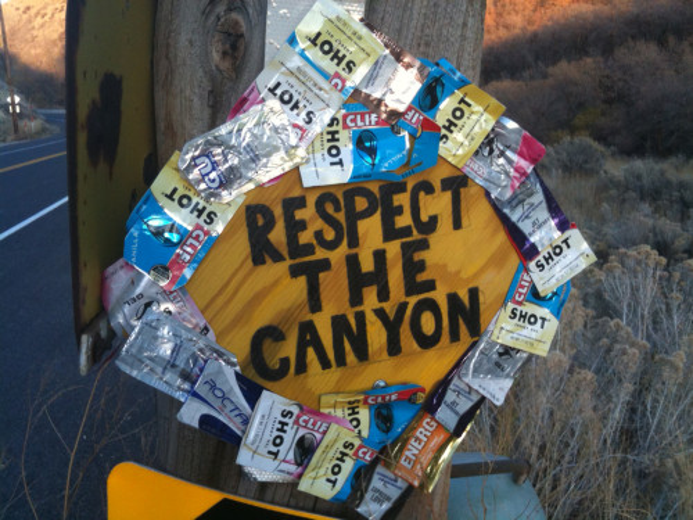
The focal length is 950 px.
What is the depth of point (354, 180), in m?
0.731
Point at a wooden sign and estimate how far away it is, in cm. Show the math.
Location: (354, 282)
Endpoints: (201, 309), (514, 254)
Size in pixels = √((514 - 201)² + (309 - 254)²) = 318 px
Real size ≈ 25.0 cm
Distance from the camera = focal length × real size / size in pixels = 950 × 25.0 / 318 = 74.7 cm
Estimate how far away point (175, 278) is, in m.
0.702
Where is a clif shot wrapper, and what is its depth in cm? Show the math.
Location: (173, 229)
Endpoints: (151, 278), (191, 186)
Size in pixels = √((191 - 151)² + (278 - 186)²) = 100 px
Real size ≈ 7.3 cm
Distance from the camera = focal length × real size / size in pixels = 950 × 7.3 / 100 = 69.3 cm
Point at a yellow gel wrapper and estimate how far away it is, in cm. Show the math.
Location: (422, 451)
Endpoints: (401, 477), (470, 422)
Size in pixels = √((470 - 401)² + (477 - 422)²) = 88 px
Real size ≈ 7.4 cm
Distance from the camera = focal length × real size / size in pixels = 950 × 7.4 / 88 = 79.9 cm
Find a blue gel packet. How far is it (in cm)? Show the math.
Location: (370, 149)
Endpoints: (308, 157), (440, 137)
Size in pixels = √((440 - 308)² + (157 - 137)²) = 134 px
Real size ≈ 10.1 cm
Distance from the camera = focal length × real size / size in pixels = 950 × 10.1 / 134 = 71.6 cm
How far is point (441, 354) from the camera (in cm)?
78.2
